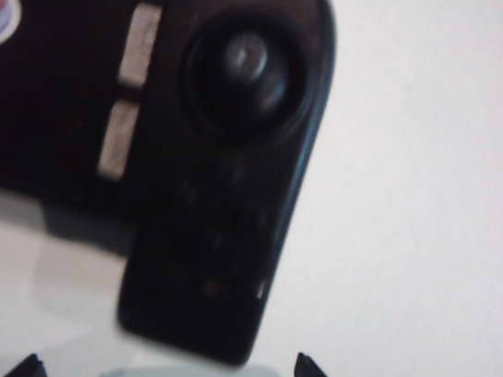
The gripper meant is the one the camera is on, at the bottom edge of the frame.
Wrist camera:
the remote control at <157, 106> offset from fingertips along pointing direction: 34 mm.
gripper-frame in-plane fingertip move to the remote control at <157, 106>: Left 4 mm; up 50 mm.
